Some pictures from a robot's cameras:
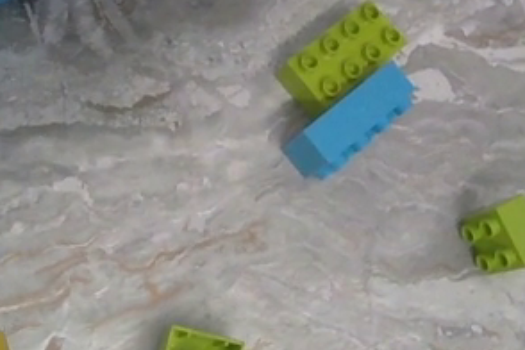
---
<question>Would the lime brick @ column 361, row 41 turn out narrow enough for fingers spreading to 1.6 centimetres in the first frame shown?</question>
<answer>no</answer>
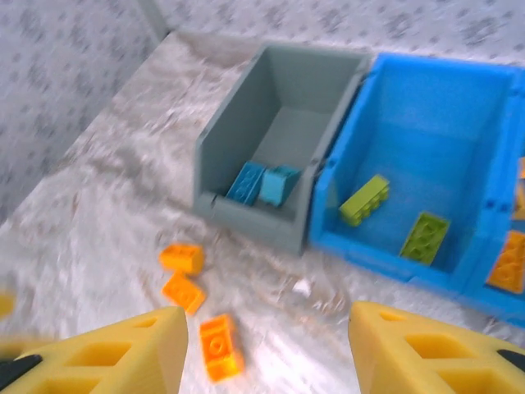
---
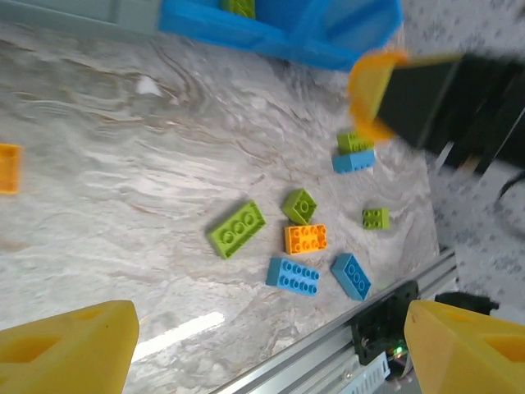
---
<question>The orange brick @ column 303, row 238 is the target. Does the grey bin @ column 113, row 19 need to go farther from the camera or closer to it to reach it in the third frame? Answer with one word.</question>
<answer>farther</answer>
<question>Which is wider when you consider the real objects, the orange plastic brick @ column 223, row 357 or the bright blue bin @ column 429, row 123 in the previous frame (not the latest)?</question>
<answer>bright blue bin</answer>
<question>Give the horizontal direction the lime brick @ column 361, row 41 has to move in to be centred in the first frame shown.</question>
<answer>left</answer>
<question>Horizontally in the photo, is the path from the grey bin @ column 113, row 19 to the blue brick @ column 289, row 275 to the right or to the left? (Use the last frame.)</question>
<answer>right</answer>
